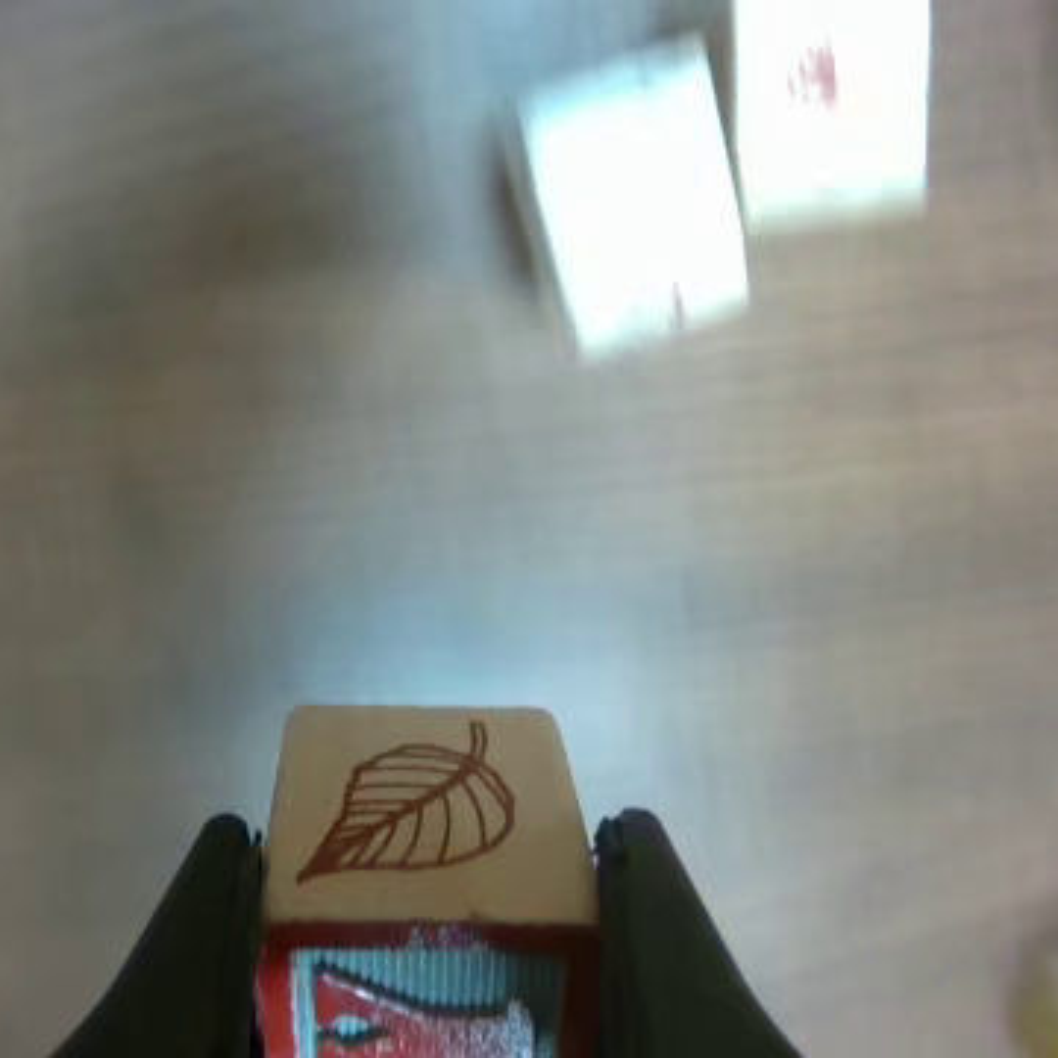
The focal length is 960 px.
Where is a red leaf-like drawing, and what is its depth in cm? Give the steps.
Position in the image: (427, 809)
Endpoints: (322, 841), (500, 780)
Apparent span = sqrt((500 - 322)^2 + (841 - 780)^2) = 188 px
Actual span ≈ 1.9 cm
Distance from the camera = focal length * actual span / apparent span = 960 * 1.9 / 188 = 9.7 cm
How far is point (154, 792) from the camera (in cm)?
21.5
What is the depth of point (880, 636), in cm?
21.1
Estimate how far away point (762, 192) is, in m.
0.145
